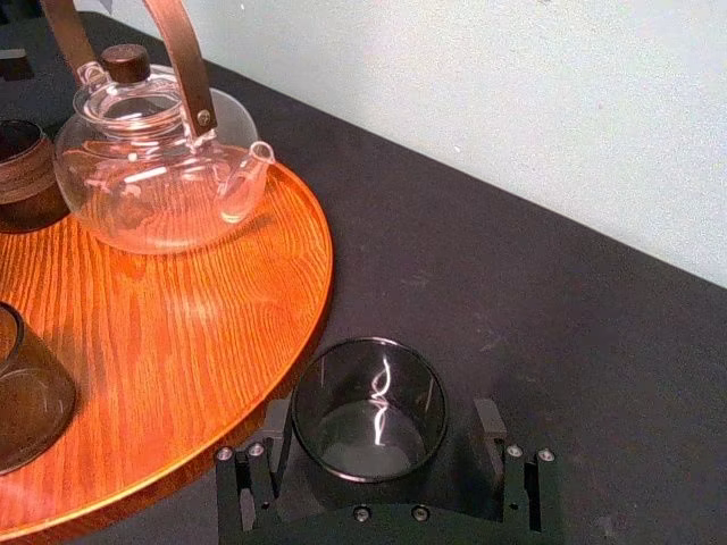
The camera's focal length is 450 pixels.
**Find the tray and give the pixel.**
227,341

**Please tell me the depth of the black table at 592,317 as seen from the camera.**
29.1 cm

